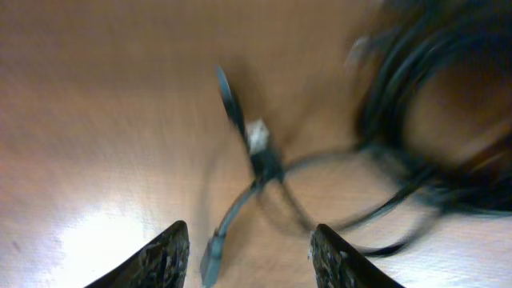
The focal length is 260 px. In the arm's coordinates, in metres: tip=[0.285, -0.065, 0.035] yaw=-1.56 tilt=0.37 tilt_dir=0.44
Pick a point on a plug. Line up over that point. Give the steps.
Plug: pixel (212, 257)
Going straight down, the gripper lands at: (268, 196)
Error right in the picture ≈ -0.032 m
Error up in the picture ≈ -0.040 m
Picture right, in the arm's axes = (cos(yaw), sin(yaw)) = (cos(-1.56), sin(-1.56)) = (0.011, -1.000)
Picture up, in the arm's axes = (-sin(yaw), cos(yaw)) = (1.000, 0.011)
Move = error right × picture right + error up × picture up = -0.032 × (0.011, -1.000) + (-0.040) × (1.000, 0.011) = (-0.040, 0.032) m
Goal = tip + move = (0.285, -0.065) + (-0.040, 0.032) = (0.245, -0.033) m
Distance to move = √((-0.040)² + 0.032²) = 0.051 m
Already lined up (within 0.02 m)? 0.051 ≥ 0.02, so no
